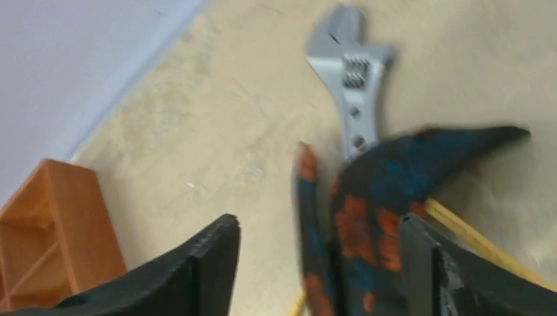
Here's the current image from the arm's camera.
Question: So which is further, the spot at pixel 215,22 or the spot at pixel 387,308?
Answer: spot at pixel 215,22

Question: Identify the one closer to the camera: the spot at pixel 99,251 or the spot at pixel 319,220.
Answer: spot at pixel 319,220

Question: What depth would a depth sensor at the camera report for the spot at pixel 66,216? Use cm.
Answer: 37.2

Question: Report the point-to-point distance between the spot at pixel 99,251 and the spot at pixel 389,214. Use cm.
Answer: 26.1

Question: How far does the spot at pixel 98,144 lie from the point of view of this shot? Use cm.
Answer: 45.0

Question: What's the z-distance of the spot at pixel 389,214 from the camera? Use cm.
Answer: 22.4

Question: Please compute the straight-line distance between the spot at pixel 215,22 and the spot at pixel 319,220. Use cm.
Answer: 22.2

